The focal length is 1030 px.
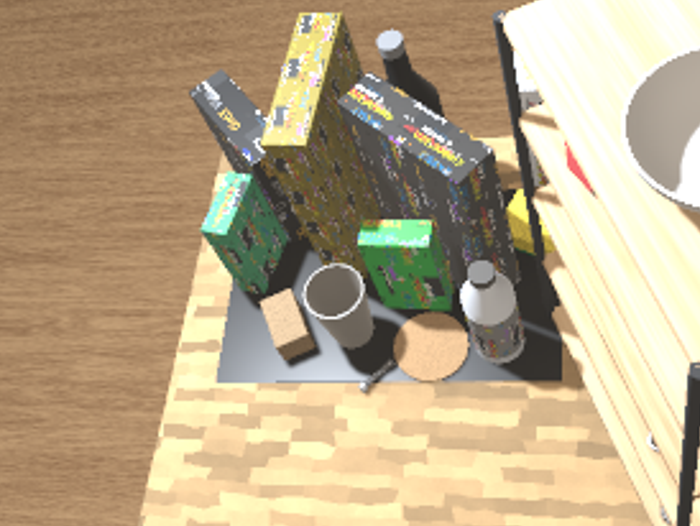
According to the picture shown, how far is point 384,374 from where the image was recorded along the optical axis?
129.6cm

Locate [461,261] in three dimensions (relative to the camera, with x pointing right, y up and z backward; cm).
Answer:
(13.5, 0.2, -125.4)

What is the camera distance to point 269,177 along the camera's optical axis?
1301mm

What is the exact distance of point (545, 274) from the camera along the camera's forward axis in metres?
1.188

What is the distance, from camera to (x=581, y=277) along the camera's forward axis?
993mm

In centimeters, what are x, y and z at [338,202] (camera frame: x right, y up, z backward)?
(-1.4, 7.3, -123.7)

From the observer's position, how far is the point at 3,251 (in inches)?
109.92

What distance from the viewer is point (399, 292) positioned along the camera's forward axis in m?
1.296

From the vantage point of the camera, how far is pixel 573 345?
1.243 m

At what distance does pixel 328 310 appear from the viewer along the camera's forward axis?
51.86 inches

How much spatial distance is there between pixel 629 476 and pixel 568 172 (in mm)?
421

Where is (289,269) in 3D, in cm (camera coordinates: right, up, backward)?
(-8.2, -0.8, -140.7)

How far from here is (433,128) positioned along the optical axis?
110.8cm

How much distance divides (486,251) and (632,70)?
449 mm
